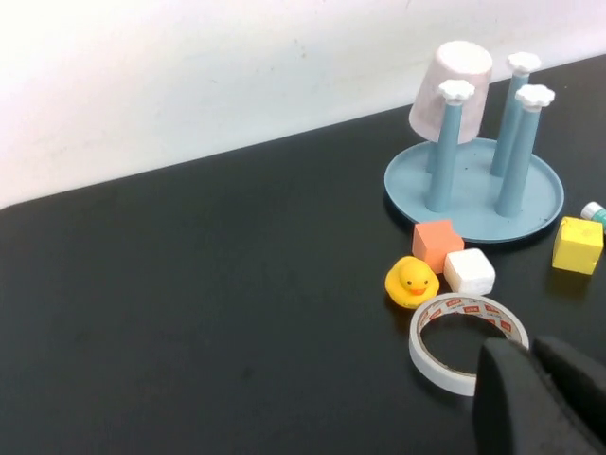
Prompt: Depth to the tape roll at pixel [466, 339], please. No need to be exact.
Response: About 0.49 metres

Prompt: How far does the camera sit from the cup at pixel [462, 61]? No need to be exact.
Response: About 0.57 metres

Prompt: So how far away from us is the spot at [16, 399] in this picture? No need to be exact.
Response: About 0.44 metres

Prompt: Kindly provide the distance between the tape roll at pixel [466, 339] and the spot at [529, 345]. No need to be exact.
Response: About 0.06 metres

Prompt: Compute the depth of the stand at pixel [473, 203] in camera coordinates. No need to be exact.
Response: About 0.64 metres

Prompt: Farther one, the spot at [323, 263] or the spot at [567, 39]?
Response: The spot at [567, 39]

